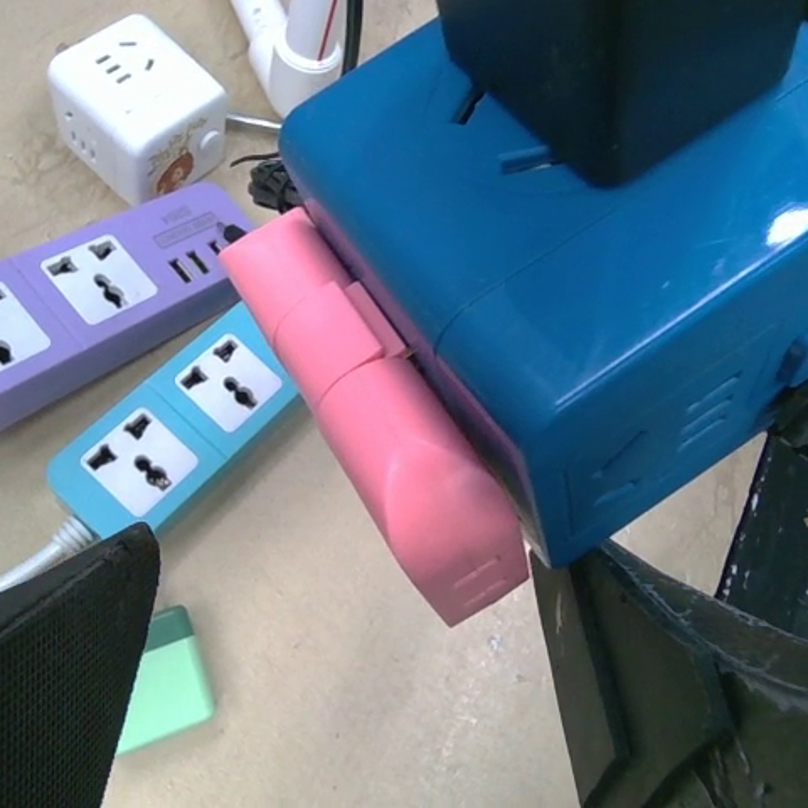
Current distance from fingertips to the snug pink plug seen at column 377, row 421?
~63 mm.

